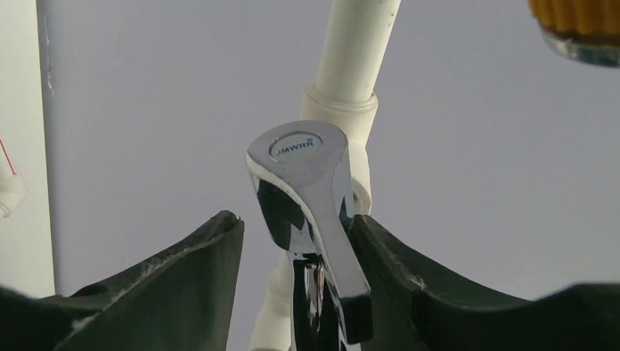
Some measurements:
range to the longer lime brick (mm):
longer lime brick not found
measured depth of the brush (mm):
brush not found
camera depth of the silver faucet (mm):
100
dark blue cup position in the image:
not found
